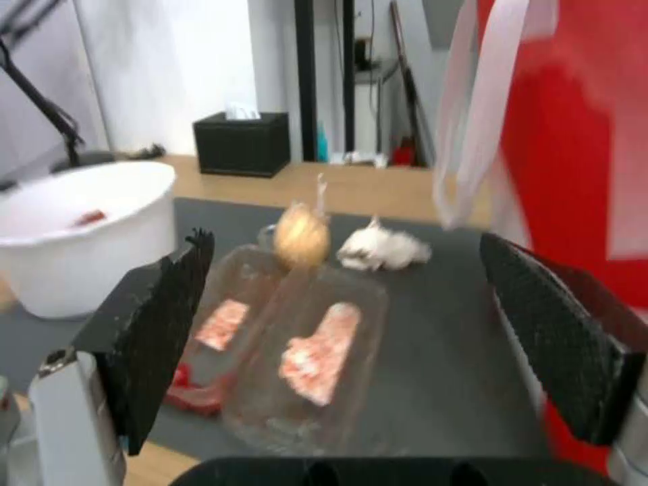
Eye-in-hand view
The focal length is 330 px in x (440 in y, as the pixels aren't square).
Tell me the distance from the viewpoint to point (61,179).
(A) 51 centimetres
(B) 106 centimetres
Answer: A
Tell me the distance from the viewpoint to point (343,167).
(A) 140 centimetres
(B) 80 centimetres
Answer: B
Tell me the distance from the viewpoint to point (169,429).
(A) 28 centimetres
(B) 8 centimetres
(C) 15 centimetres
Answer: A
Tell me the distance from the viewpoint to point (326,354).
(A) 256 centimetres
(B) 63 centimetres
(C) 127 centimetres
(D) 32 centimetres
Answer: D
